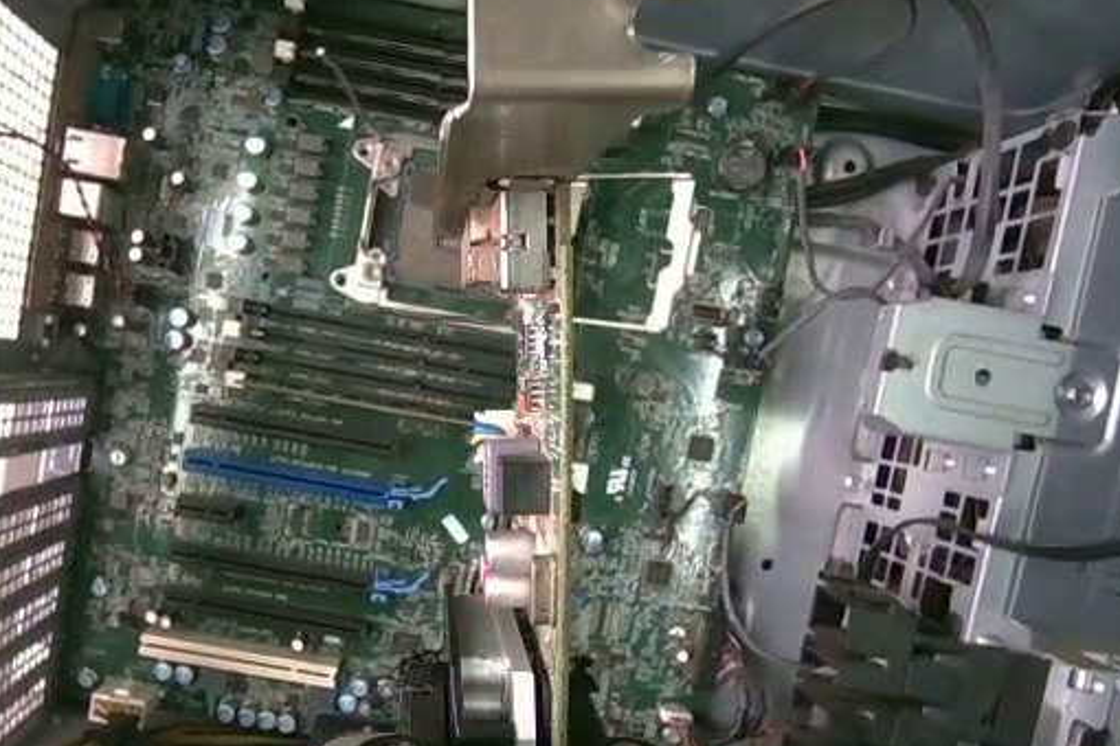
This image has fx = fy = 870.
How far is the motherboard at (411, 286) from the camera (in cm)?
37.8
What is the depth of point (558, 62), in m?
0.09
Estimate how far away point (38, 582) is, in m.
0.34
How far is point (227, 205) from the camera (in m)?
0.37
